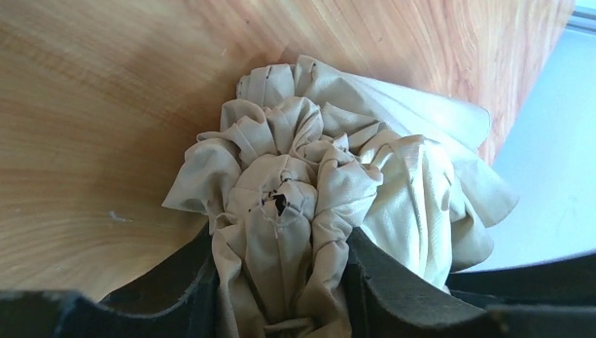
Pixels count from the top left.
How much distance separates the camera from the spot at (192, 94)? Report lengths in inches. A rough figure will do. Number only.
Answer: 5
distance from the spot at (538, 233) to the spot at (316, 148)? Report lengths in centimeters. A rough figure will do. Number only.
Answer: 69
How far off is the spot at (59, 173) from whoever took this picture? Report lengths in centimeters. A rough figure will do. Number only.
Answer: 10
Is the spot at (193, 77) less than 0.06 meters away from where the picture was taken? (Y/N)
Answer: N
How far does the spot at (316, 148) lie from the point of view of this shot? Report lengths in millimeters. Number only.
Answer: 125
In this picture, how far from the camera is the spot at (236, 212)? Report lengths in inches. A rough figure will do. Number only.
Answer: 4
